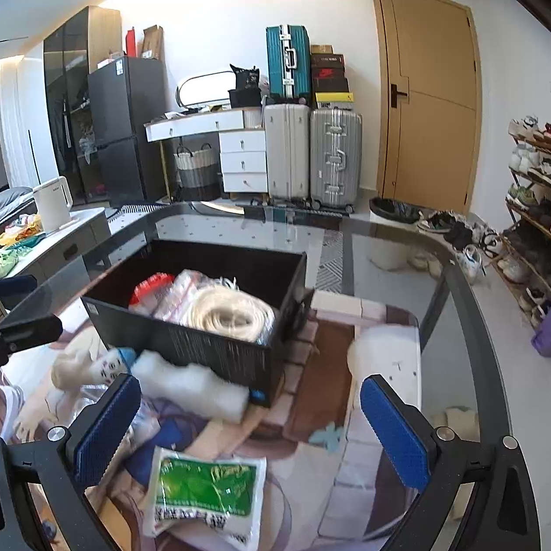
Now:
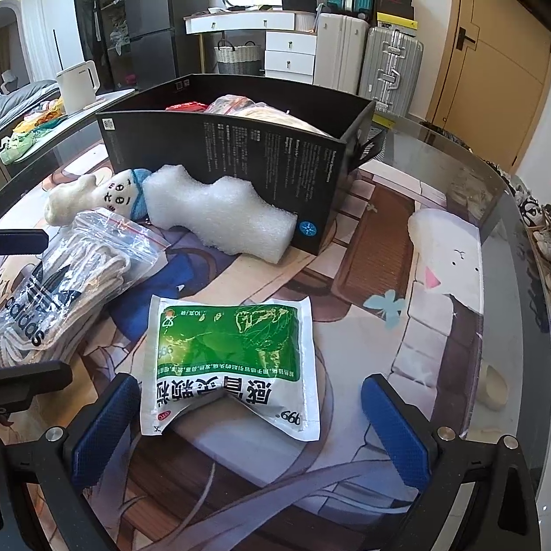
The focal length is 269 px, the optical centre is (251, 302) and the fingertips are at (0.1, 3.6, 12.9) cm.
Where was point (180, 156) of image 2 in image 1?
[154, 343]
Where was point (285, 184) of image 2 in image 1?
[235, 369]
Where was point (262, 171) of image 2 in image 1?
[217, 360]
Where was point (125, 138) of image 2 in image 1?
[108, 322]
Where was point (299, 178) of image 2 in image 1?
[243, 366]
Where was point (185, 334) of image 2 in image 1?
[176, 478]
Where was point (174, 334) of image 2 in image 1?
[169, 477]
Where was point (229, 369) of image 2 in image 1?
[200, 506]
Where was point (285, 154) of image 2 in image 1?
[230, 352]
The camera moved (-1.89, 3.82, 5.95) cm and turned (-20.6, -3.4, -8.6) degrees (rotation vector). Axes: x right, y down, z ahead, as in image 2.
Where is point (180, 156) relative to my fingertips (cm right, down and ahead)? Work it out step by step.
In image 1: (154, 343)
Lens distortion: too large to triangulate
Depth by eye ≈ 13.9 cm
Right of the camera ≈ -4.2 cm
Down from the camera ≈ -8.7 cm
From the fingertips = (right, down, depth) − fingertips = (-4.2, -8.7, 13.9) − (0.1, 3.6, 12.9) = (-4.3, -12.3, 1.0) cm
Between the fingers? no
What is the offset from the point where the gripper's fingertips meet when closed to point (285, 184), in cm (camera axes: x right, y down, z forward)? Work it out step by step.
In image 1: (235, 369)
Lens distortion: too large to triangulate
Depth by eye ≈ 12.4 cm
Right of the camera ≈ 1.7 cm
Down from the camera ≈ -5.9 cm
From the fingertips = (right, down, depth) − fingertips = (1.7, -5.9, 12.4) − (0.1, 3.6, 12.9) = (1.6, -9.5, -0.5) cm
Between the fingers? no
